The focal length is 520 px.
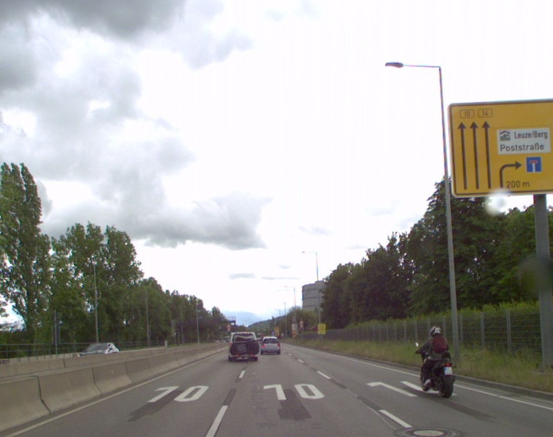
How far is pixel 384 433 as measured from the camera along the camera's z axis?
7.42 m

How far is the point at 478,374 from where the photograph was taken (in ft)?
49.8

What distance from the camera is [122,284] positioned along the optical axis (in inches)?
3123

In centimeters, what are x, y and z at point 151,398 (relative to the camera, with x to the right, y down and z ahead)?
(-322, 452, 1258)

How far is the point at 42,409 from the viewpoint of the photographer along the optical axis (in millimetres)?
9825

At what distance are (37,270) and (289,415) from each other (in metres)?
47.9

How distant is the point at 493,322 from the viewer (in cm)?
2277

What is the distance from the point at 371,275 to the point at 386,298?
3.81 m

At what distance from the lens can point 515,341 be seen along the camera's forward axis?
20.5m

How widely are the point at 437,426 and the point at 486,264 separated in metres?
35.0

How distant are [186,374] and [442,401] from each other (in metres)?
13.3

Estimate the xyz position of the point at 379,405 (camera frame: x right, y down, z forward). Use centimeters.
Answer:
(221, 391, 1049)

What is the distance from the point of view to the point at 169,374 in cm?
2093

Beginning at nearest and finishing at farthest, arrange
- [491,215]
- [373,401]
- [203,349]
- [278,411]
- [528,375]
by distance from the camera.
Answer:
1. [278,411]
2. [373,401]
3. [528,375]
4. [203,349]
5. [491,215]

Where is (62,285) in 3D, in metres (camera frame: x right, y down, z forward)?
(-25.28, 7.92, 60.36)

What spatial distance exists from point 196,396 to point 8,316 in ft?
128

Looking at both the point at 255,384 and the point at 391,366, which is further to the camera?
the point at 391,366

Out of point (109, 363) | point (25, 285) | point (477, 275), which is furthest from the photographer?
point (25, 285)

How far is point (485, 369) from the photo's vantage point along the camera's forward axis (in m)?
15.4

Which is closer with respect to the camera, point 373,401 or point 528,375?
point 373,401

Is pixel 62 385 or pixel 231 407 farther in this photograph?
pixel 62 385

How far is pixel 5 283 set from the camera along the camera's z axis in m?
50.4

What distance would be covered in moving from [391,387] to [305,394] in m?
2.92
